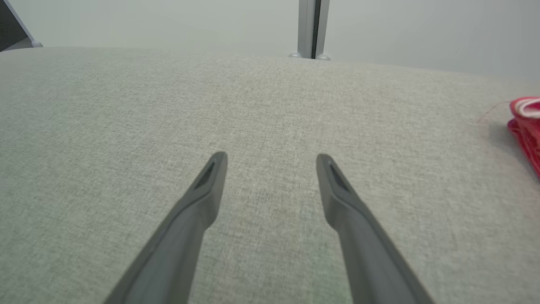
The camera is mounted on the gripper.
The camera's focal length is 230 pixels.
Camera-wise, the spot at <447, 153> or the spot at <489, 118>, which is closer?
Out of the spot at <447, 153> and the spot at <489, 118>, closest to the camera is the spot at <447, 153>.
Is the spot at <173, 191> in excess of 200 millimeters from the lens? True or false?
false
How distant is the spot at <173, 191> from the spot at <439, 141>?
The spot at <439, 141> and the spot at <173, 191> are 186 millimeters apart.
